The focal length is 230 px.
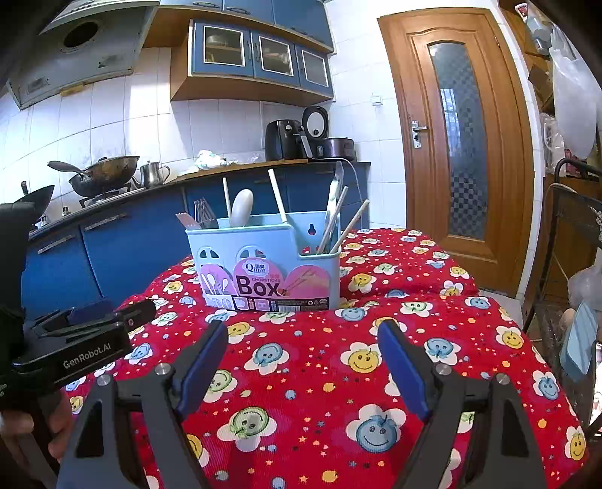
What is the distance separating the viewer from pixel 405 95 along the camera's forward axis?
3.489 feet

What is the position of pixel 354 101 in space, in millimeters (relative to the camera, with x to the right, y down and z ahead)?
(373, -1137, 1330)

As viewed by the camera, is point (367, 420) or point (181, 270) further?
point (181, 270)

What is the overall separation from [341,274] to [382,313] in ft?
0.376

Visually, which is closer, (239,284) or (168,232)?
(239,284)

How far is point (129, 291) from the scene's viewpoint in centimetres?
59.0

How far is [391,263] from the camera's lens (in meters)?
0.358

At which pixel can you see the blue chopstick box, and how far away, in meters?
(263,263), 0.250 meters

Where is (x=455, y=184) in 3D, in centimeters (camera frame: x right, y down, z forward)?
(92.0, -46.1, 110.4)

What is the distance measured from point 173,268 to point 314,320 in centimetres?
35.5

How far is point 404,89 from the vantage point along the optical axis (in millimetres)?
1045

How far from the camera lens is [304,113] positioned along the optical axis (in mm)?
1352

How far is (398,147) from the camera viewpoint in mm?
1277

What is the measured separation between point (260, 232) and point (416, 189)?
53.60 inches

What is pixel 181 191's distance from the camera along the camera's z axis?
0.670 meters

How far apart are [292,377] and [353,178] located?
138.8 centimetres

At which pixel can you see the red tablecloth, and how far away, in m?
(301,376), 0.174 m

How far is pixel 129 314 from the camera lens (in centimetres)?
13.2

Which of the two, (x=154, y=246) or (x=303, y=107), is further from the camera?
(x=303, y=107)
